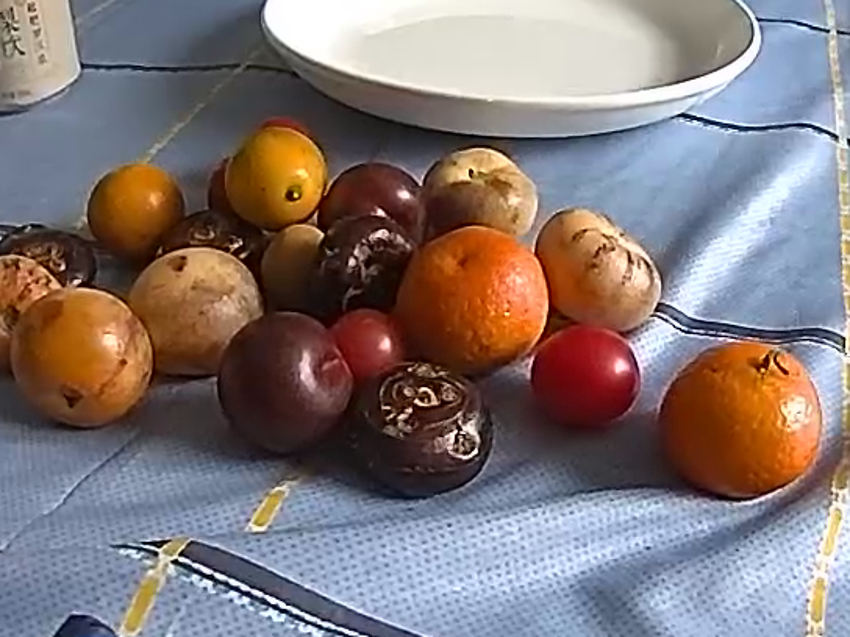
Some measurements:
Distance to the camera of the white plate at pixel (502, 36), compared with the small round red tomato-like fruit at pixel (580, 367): farther.
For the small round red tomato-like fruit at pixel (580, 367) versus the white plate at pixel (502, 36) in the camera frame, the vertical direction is down.
